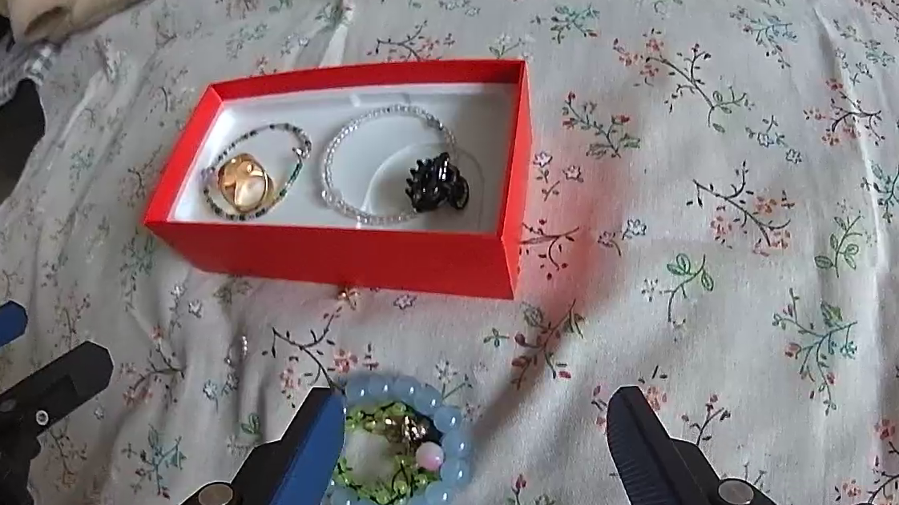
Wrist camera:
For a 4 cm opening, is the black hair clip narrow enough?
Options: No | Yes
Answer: Yes
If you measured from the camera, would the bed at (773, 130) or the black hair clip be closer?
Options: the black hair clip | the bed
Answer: the black hair clip
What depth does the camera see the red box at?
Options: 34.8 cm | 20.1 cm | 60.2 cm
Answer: 20.1 cm
